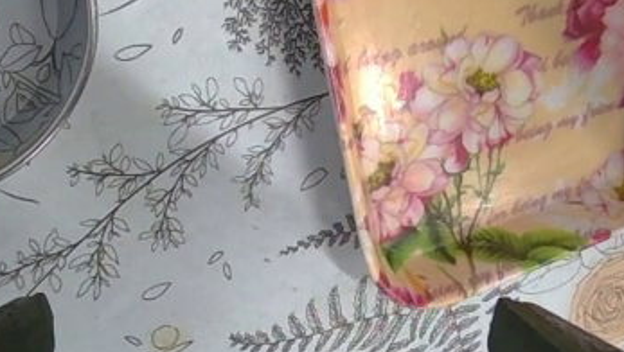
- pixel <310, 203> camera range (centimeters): 21.2
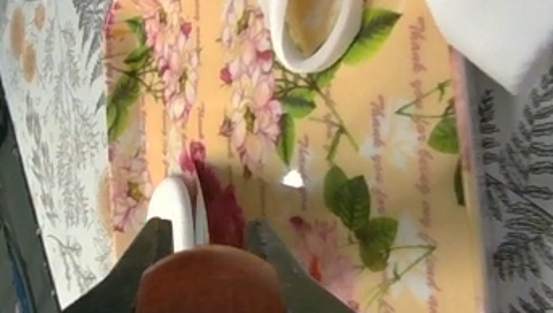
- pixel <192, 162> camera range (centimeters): 30.1
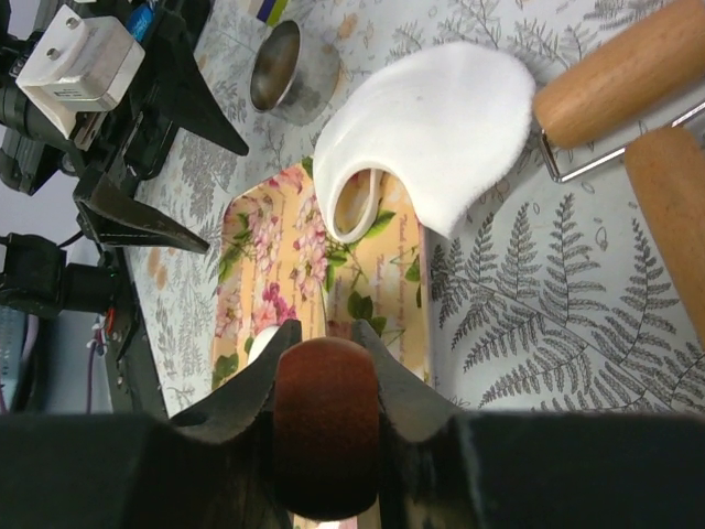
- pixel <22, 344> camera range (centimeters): 89.3
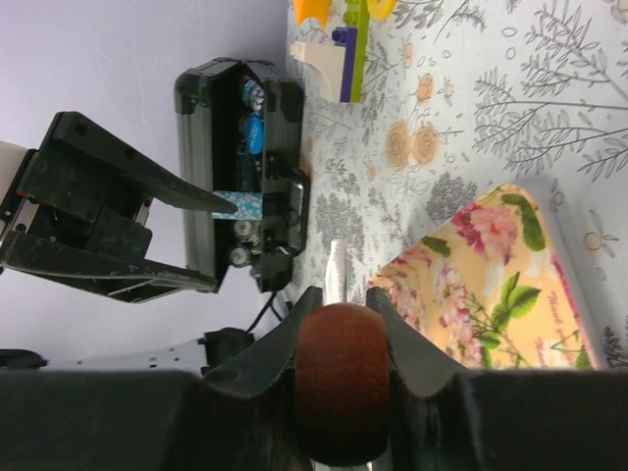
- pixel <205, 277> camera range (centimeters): 30.2
